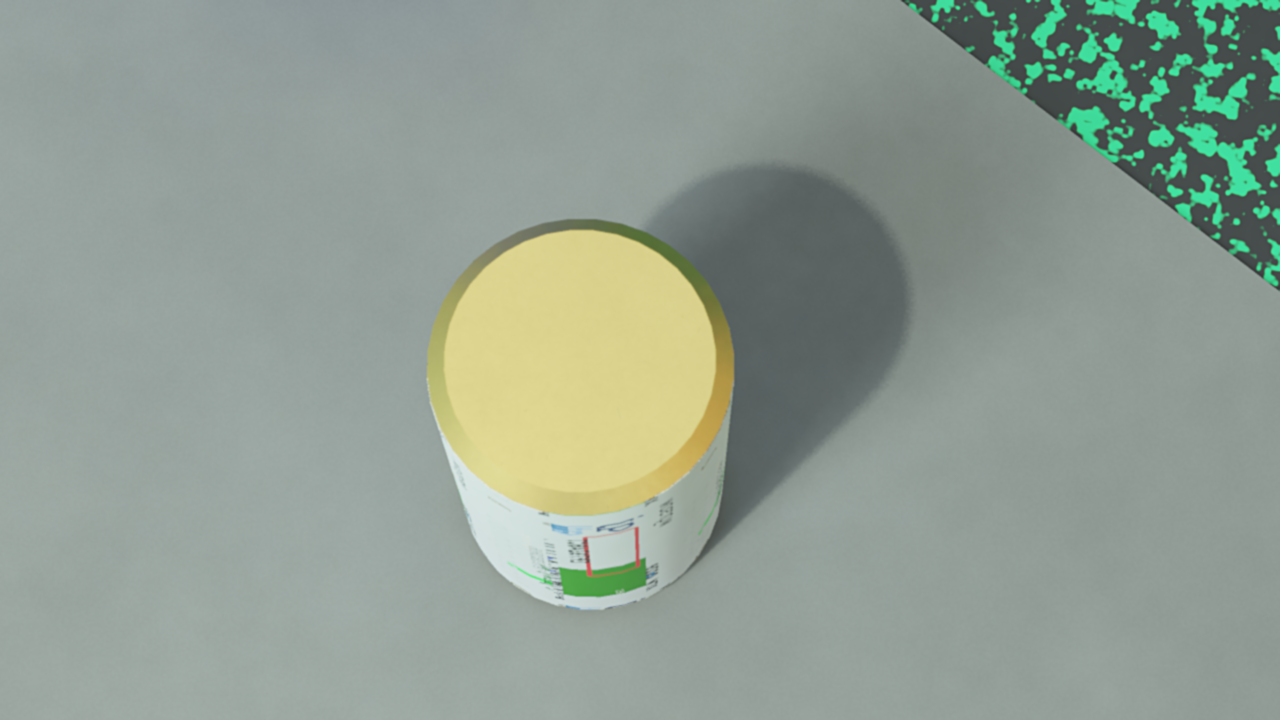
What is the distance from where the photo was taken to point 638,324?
58.4cm

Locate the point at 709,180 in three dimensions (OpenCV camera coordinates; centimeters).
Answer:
(1.8, -4.7, 72.1)

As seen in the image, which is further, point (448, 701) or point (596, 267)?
point (448, 701)

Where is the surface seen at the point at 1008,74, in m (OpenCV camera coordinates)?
(0.099, -0.076, 0.730)

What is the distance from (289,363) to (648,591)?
0.11 meters

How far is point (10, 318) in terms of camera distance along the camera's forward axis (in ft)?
2.34

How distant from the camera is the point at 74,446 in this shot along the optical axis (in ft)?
2.31

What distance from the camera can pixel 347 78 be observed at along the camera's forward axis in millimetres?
729

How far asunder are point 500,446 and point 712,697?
13.6cm

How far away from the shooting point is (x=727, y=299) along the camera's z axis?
71.2 cm

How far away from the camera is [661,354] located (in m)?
0.58

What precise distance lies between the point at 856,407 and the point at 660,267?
0.13 metres

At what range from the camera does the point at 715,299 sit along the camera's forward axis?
23.17 inches

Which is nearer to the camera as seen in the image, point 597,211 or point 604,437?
point 604,437

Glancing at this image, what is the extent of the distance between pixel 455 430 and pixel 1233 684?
0.741 feet

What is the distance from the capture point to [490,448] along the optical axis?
22.70 inches

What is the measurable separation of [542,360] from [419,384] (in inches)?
5.13

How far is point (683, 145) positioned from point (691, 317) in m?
0.15

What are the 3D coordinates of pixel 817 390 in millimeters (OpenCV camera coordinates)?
(46, 8, 706)

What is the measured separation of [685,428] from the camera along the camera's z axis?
1.894 ft
